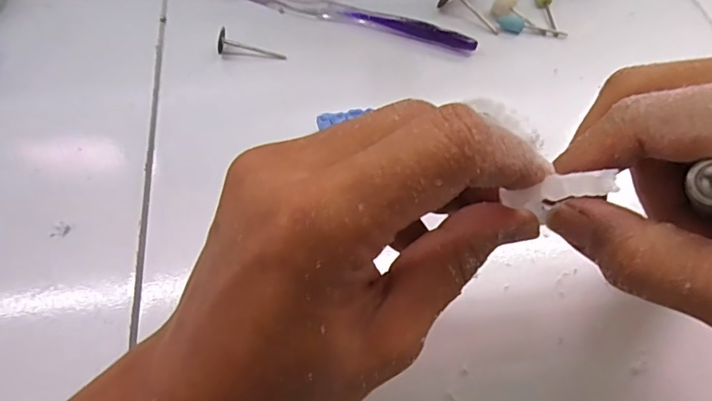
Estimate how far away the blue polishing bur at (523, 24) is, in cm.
34.0
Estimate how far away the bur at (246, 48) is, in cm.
32.1
